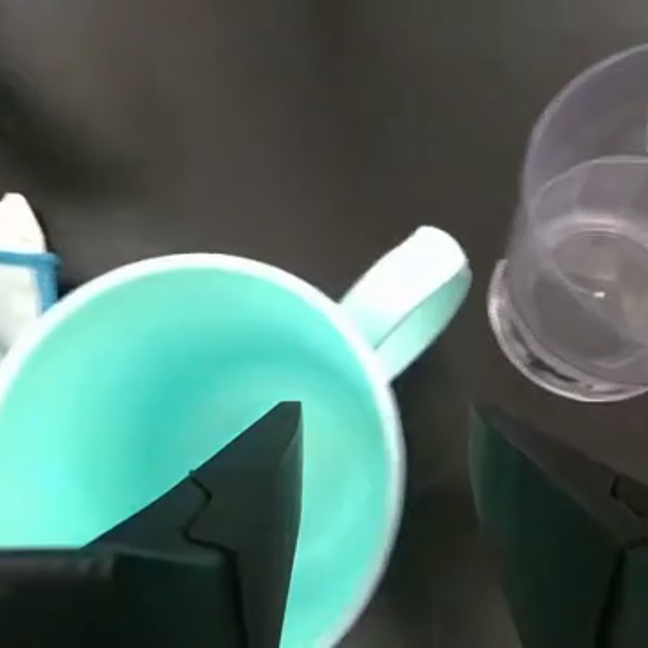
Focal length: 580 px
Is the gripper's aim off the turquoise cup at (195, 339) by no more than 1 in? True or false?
false
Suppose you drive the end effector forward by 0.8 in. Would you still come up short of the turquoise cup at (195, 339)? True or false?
true
